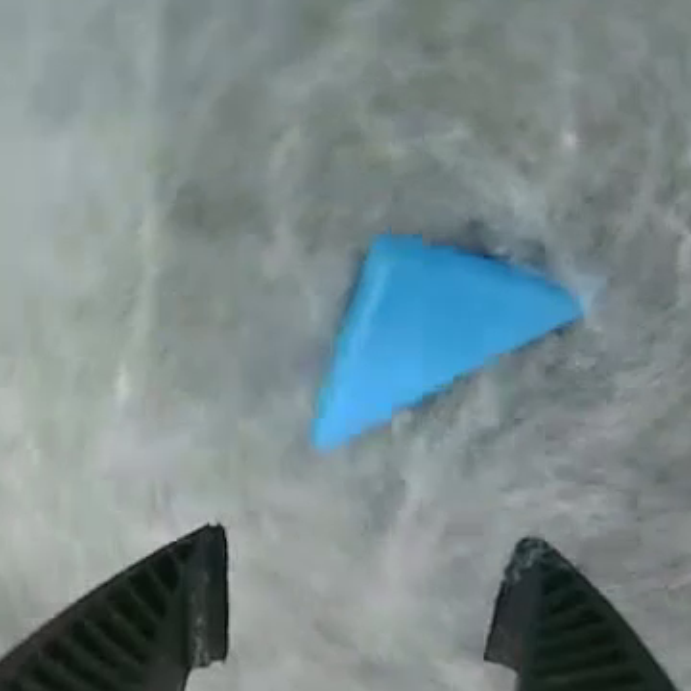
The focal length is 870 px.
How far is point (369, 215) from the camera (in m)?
0.135
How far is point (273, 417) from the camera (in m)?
0.149
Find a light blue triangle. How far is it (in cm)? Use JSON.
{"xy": [432, 333], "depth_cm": 12.9}
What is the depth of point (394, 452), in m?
0.148
